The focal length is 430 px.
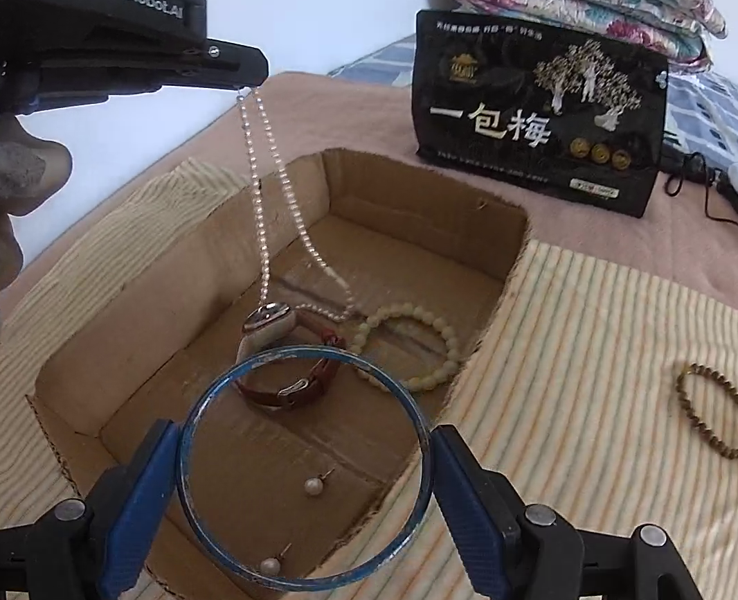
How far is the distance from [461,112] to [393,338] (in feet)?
0.754

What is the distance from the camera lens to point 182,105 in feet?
1.543

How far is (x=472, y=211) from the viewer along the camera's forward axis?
10.31 inches

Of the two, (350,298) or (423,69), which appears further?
(423,69)

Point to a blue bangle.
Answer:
[318, 587]

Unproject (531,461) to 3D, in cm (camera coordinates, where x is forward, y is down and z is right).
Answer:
(19.7, 8.0, 8.6)

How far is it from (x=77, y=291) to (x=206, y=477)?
0.221 m

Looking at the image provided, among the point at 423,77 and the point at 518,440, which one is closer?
the point at 518,440

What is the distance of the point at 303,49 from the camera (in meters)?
0.623

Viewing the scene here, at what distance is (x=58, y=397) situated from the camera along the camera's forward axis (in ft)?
0.593

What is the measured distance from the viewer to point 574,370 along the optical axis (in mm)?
231

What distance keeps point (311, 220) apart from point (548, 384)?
206 mm

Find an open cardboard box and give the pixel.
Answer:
[505, 263]

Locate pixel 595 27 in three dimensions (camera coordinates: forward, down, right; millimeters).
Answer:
(768, -648, 578)

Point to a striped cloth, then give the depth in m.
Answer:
(574, 388), 0.223 m

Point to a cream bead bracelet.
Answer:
(408, 346)

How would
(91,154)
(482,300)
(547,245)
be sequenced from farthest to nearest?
(91,154)
(547,245)
(482,300)

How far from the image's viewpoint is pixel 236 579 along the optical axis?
157 mm

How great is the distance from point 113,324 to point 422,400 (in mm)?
176

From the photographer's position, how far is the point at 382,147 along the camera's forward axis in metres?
0.427

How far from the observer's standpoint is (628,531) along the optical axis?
16.4 cm

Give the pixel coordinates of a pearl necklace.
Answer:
(257,194)

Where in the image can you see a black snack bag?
(539,111)
